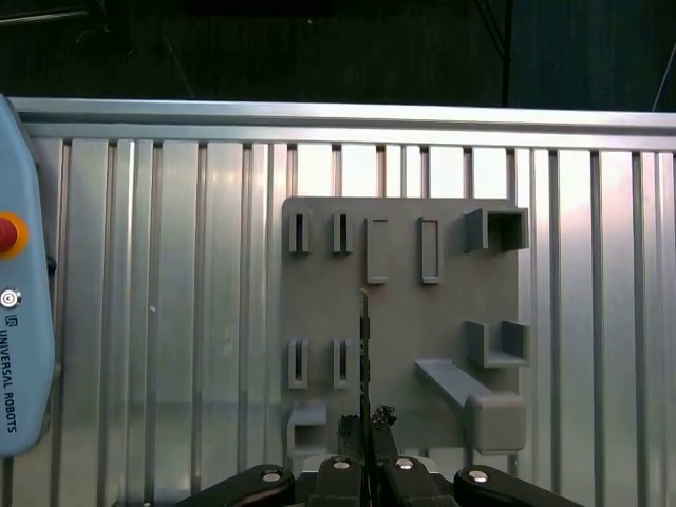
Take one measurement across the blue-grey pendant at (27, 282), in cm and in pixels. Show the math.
Real size ~ 25.1 cm
Edge pixels: (27, 135), (27, 451)
Apparent size = 451 - 135 = 316 px
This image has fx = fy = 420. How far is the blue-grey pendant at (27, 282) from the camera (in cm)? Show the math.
Distance from the camera = focal length * real size / apparent size = 420 * 25.1 / 316 = 33.4 cm
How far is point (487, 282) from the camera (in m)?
0.366
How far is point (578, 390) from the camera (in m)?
0.370
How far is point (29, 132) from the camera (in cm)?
36.1
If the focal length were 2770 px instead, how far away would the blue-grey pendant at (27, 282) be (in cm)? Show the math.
Distance from the camera = focal length * real size / apparent size = 2770 * 25.1 / 316 = 220.0 cm
